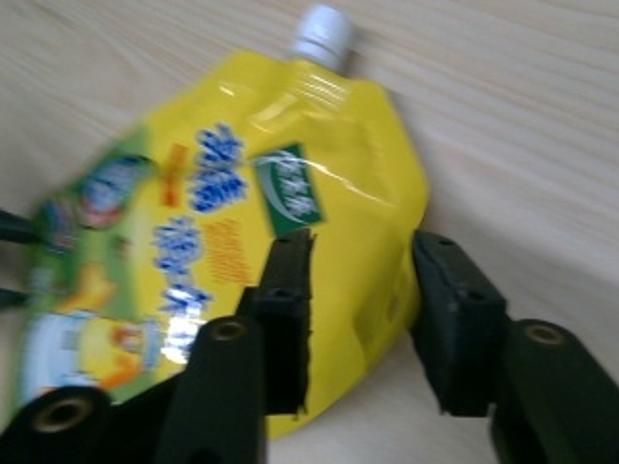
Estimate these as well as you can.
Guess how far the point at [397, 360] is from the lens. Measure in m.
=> 0.134 m.
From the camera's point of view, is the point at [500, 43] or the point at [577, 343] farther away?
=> The point at [500, 43].
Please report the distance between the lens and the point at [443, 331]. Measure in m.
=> 0.075 m.
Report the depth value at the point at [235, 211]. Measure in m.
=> 0.155 m.
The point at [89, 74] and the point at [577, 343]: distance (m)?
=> 0.290 m.
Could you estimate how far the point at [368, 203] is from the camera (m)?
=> 0.140 m.
